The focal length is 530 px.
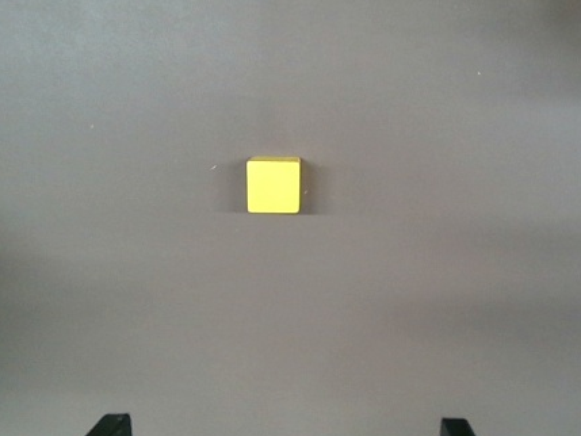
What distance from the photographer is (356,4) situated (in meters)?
0.511

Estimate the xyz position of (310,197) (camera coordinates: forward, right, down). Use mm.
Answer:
(555, 22, -22)

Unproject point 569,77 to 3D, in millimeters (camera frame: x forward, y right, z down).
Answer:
(507, 278, -140)

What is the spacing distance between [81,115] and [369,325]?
1.238 ft

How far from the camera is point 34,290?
603 millimetres

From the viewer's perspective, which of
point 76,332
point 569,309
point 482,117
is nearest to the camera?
point 482,117

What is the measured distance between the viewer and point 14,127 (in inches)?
22.23

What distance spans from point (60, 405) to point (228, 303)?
0.807 ft

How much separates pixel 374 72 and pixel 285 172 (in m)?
0.137

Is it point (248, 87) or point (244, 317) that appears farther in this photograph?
point (244, 317)

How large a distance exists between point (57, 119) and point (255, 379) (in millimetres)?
353

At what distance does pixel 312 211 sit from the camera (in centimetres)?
55.8

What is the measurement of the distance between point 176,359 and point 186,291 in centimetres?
8.5

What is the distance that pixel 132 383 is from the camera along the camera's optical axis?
0.618m

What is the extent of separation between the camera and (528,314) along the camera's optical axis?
1.843ft

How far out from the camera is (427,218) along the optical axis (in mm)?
549

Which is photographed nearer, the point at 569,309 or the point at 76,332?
the point at 569,309

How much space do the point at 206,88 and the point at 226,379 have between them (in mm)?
325

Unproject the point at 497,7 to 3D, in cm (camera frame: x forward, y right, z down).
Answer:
(50.0, 20.1, -20.4)

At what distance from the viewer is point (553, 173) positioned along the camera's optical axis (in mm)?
528

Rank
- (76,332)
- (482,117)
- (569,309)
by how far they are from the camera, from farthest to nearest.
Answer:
(76,332) → (569,309) → (482,117)

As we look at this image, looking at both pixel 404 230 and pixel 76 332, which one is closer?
pixel 404 230

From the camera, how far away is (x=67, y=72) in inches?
21.58
